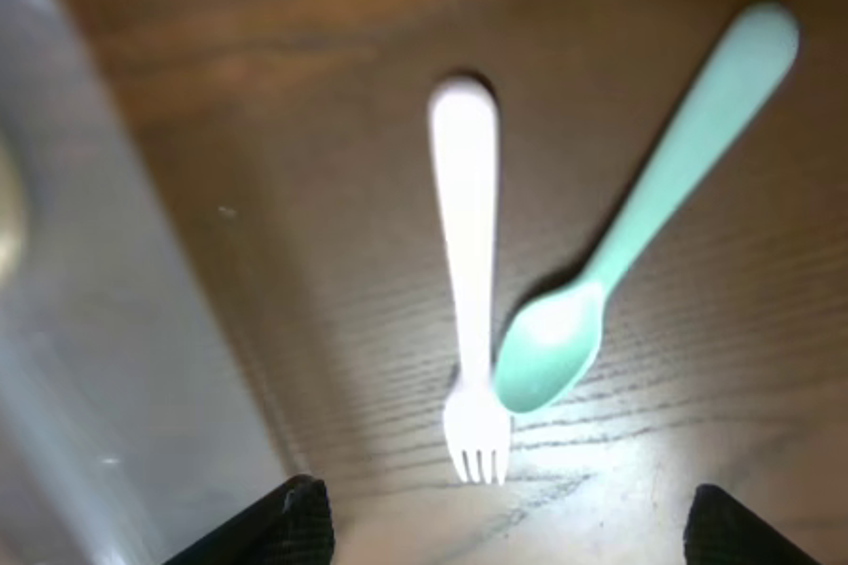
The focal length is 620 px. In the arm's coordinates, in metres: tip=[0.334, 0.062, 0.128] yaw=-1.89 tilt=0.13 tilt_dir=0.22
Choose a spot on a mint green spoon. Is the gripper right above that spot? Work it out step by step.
Mint green spoon: pixel (554, 334)
Where the gripper would land: (527, 282)
Offset right in the image ≈ 0.010 m
Offset up in the image ≈ -0.019 m
Image right, in the arm's axes = (cos(yaw), sin(yaw)) = (cos(-1.89), sin(-1.89)) = (-0.314, -0.949)
Image up, in the arm's axes = (-sin(yaw), cos(yaw)) = (0.949, -0.314)
Move = offset right × image right + offset up × image up = 0.010 × (-0.314, -0.949) + (-0.019) × (0.949, -0.314) = (-0.021, -0.004) m
Target = tip + move = (0.334, 0.062) + (-0.021, -0.004) = (0.313, 0.058) m
Distance to move = √((-0.021)² + (-0.004)²) = 0.021 m
Lined up (within 0.02 m)? 0.021 ≥ 0.02, so no
